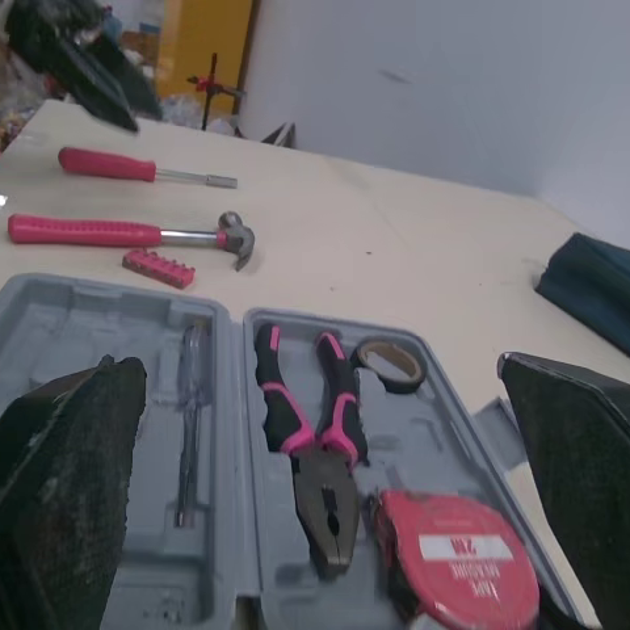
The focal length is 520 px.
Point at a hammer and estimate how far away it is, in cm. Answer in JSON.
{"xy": [232, 236], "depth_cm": 40.9}
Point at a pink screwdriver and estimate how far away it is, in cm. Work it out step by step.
Position in the image: (75, 160)
Endpoints: (58, 157), (236, 185)
Apparent size = sqrt((236 - 58)^2 + (185 - 157)^2) = 180 px
Actual size: about 17.3 cm
Distance from the camera = focal length * actual size / apparent size = 520 * 17.3 / 180 = 50.0 cm
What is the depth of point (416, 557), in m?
0.19
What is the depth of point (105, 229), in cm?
37.0
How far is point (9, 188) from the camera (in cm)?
41.2
